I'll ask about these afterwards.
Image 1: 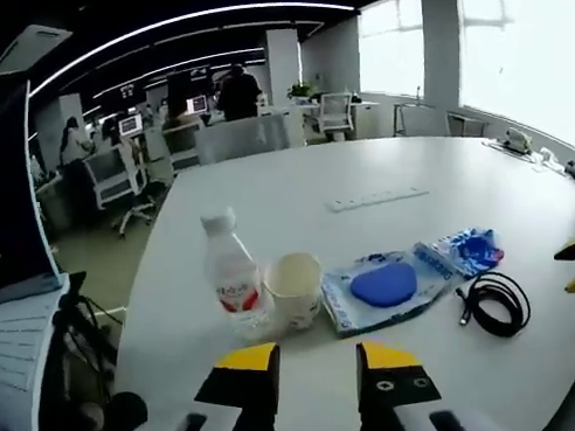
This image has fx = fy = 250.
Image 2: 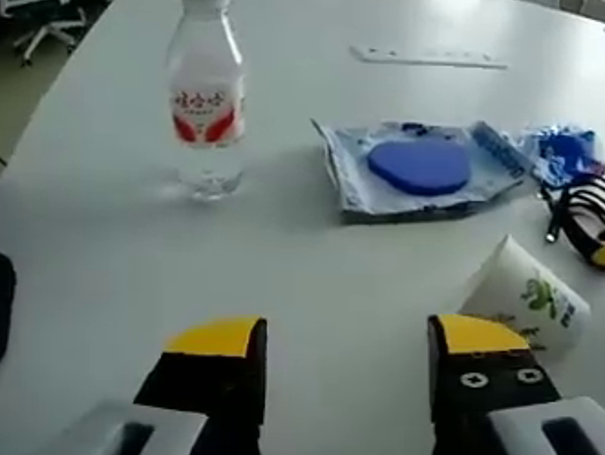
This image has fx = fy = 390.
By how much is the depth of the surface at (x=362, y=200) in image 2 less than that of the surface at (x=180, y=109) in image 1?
69.0 inches.

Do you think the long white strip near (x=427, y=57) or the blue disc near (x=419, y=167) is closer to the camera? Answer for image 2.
The blue disc.

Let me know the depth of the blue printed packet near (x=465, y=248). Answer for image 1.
Approximately 14.0 inches.

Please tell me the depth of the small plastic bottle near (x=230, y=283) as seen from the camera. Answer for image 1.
Approximately 9.2 inches.

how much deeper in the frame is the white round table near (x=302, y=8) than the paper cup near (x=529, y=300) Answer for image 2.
Approximately 18.0 inches.

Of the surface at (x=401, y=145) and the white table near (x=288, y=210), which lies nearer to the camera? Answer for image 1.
The white table near (x=288, y=210).

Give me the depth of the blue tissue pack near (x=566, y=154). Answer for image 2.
Approximately 15.4 inches.

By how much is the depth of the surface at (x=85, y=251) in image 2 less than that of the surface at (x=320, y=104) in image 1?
108.5 inches.

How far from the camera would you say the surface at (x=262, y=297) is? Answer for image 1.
Approximately 10.3 inches.

